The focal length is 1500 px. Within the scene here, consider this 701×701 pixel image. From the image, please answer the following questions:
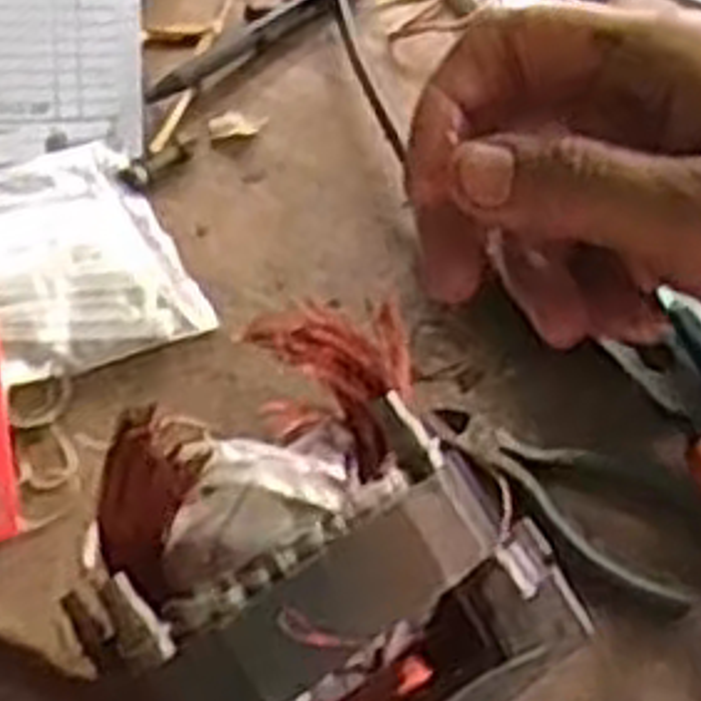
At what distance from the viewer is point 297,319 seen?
22.68 inches

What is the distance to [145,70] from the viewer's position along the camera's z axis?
62.4 centimetres

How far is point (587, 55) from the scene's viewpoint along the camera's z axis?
1.012 feet

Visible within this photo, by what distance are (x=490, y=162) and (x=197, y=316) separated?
0.280 meters

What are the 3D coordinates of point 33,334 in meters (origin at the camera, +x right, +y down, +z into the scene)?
(-0.115, -0.006, 0.544)

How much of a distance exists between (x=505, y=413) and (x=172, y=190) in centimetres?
16.4

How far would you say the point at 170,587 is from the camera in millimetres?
423

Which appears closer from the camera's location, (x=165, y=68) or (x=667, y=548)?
(x=667, y=548)

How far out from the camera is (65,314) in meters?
0.551

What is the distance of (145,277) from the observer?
1.872 feet

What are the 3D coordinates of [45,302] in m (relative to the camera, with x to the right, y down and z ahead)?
(-0.112, -0.018, 0.549)

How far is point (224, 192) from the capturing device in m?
0.609

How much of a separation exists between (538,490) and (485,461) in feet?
0.070

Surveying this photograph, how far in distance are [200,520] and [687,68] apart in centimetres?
19.5

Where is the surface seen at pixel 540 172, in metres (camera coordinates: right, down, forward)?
(0.038, -0.036, 0.299)

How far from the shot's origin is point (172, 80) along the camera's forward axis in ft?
2.048

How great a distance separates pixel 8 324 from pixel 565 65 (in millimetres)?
291

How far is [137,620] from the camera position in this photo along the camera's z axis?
398 mm

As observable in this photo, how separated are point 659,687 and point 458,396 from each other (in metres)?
0.125
